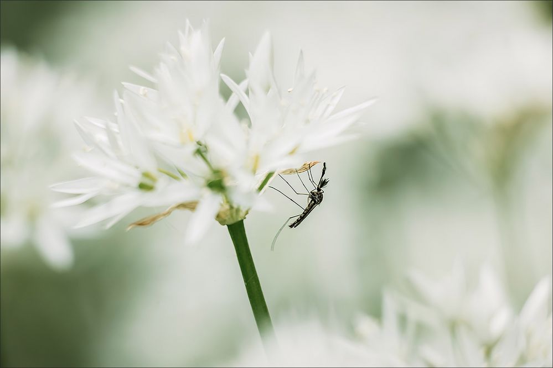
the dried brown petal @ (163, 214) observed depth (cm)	14.3
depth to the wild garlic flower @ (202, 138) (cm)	13.9
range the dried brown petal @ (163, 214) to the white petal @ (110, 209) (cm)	0.9
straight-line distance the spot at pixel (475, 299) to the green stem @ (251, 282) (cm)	5.7
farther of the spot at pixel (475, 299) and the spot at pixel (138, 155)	spot at pixel (475, 299)
